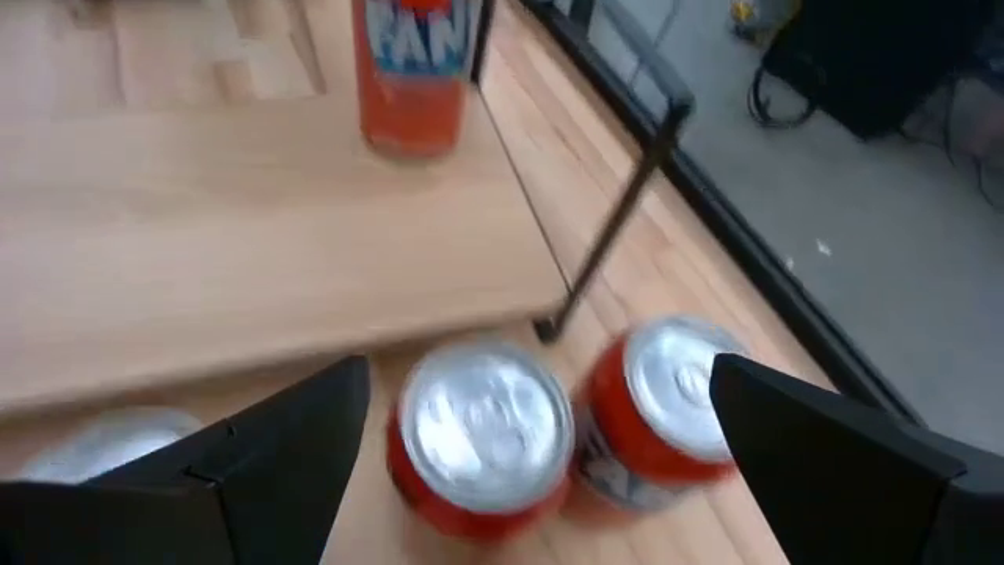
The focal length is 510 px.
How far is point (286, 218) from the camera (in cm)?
28.7
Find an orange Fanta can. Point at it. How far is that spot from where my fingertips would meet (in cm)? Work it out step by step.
Where the fingertips would meet: pixel (548, 372), depth ≈ 10.9 cm
Orange Fanta can: pixel (413, 32), depth ≈ 24.4 cm
Forward = object depth - fingertip depth = 24.4 - 10.9 = 13.5 cm
Right of the fingertips ≈ -5.2 cm
Down from the fingertips ≈ -14.1 cm
Total distance = sqrt(forward^2 + right^2 + down^2) = sqrt(13.5^2 + (-5.2)^2 + (-14.1)^2) = 20.2 cm
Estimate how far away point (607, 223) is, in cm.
23.0
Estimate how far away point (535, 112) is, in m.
0.455
